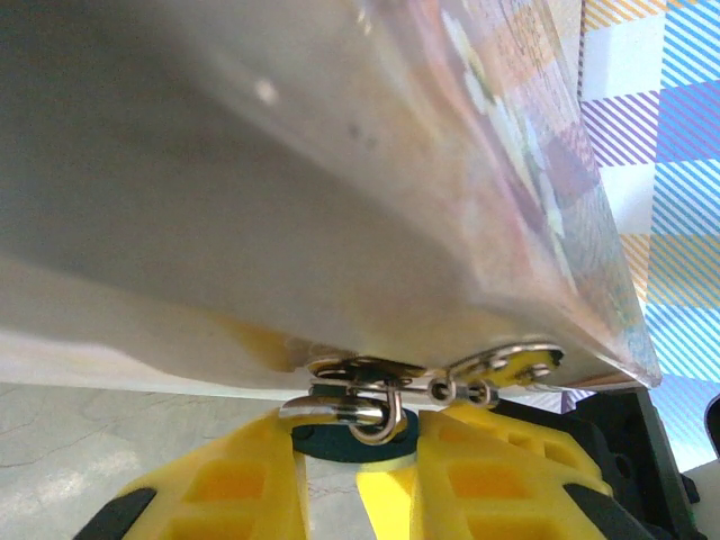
**Question:** please estimate depth for the point at (36, 440)
In mm, please. Return JSON.
**Answer:** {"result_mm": 129}

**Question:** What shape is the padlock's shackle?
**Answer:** The shackle is curved like a U.

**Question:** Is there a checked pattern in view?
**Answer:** Yes, there is a colourful checked pattern on the right.

**Question:** Out of the point at (98, 461) and the tiny dark blue-grey padlock at (338, 441), which is closer in? Return JSON.
**Answer:** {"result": "tiny dark blue-grey padlock at (338, 441)"}

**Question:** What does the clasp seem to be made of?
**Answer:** Shiny metal

